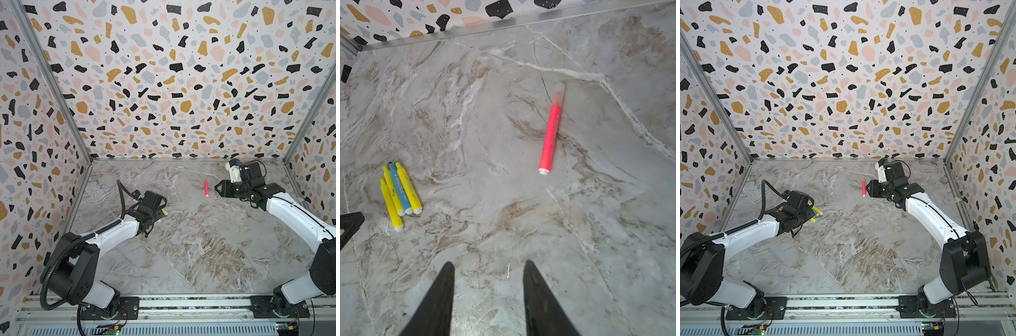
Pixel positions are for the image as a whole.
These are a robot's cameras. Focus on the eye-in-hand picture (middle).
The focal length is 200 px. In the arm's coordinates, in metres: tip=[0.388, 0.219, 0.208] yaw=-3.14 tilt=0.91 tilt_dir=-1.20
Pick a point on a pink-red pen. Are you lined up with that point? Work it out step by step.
Pink-red pen: at (548, 138)
Spot straight below the gripper: (548, 251)
Error right in the image ≈ 0.019 m
Error up in the image ≈ 0.139 m
Image right, in the arm's axes = (cos(yaw), sin(yaw)) = (cos(-3.14), sin(-3.14)) = (-1.000, -0.002)
Image up, in the arm's axes = (-sin(yaw), cos(yaw)) = (0.002, -1.000)
Move = error right × image right + error up × image up = 0.019 × (-1.000, -0.002) + 0.139 × (0.002, -1.000) = (-0.019, -0.139) m
Goal = tip + move = (0.388, 0.219) + (-0.019, -0.139) = (0.369, 0.080) m
Distance to move = √((-0.019)² + (-0.139)²) = 0.140 m
Lined up (within 0.02 m)? 0.140 ≥ 0.02, so no
